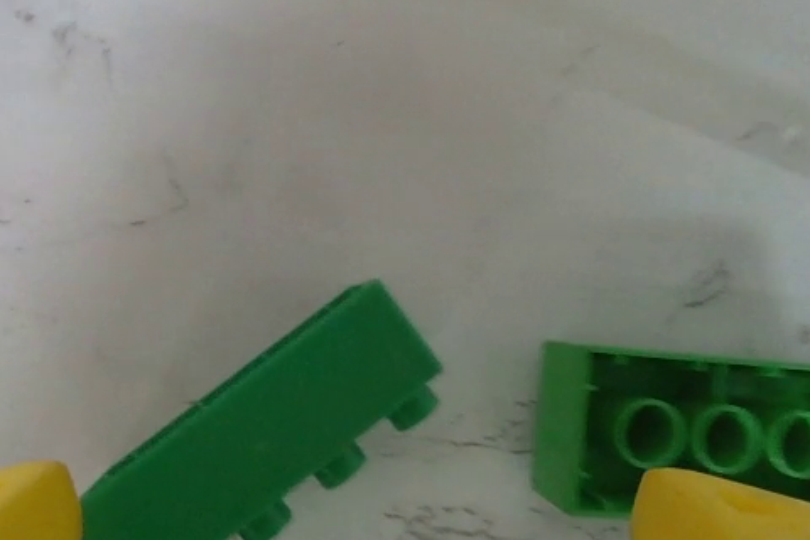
Prompt: What's the horizontal offset of the green plastic brick @ (210,478) from the tool tip in this view (millimetres)? Roughly is fine.
Response: 23 millimetres left

Prompt: how far ahead along the gripper direction is the green plastic brick @ (210,478)
[millimetres] Roughly is fine.
Response: 8 millimetres

